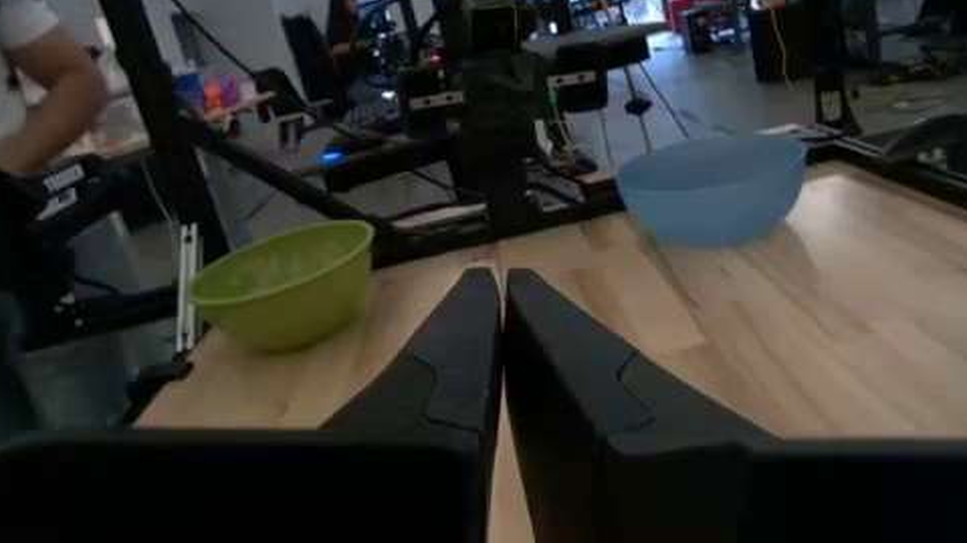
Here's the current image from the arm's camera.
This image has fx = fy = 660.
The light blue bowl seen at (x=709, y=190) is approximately 15.0 centimeters in width.
